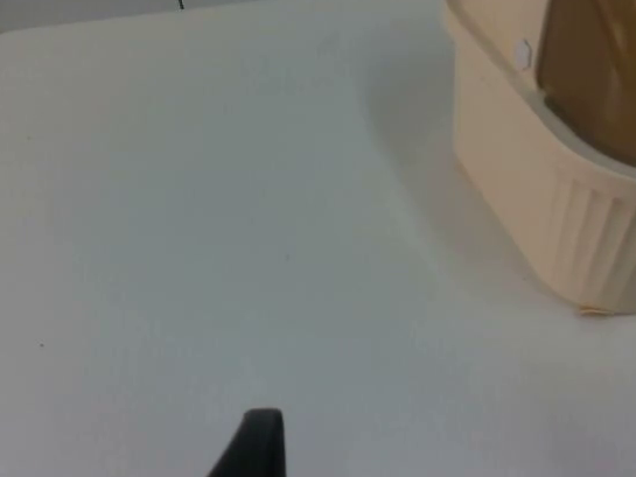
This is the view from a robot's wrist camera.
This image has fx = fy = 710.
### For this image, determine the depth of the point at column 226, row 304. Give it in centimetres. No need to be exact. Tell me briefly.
Maybe 49cm.

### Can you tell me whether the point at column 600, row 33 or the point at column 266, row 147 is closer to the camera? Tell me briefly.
The point at column 600, row 33 sits closer.

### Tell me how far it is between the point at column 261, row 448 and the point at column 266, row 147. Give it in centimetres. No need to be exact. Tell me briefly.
Just about 49cm.

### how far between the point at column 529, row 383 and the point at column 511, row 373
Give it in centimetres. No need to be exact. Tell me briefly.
1cm or so.

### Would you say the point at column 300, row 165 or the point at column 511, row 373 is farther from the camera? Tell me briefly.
The point at column 300, row 165 lies farther out.

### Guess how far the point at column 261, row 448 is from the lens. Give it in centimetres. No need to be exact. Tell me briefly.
The point at column 261, row 448 sits about 13cm away.

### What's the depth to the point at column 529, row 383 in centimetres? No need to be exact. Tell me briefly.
About 43cm.

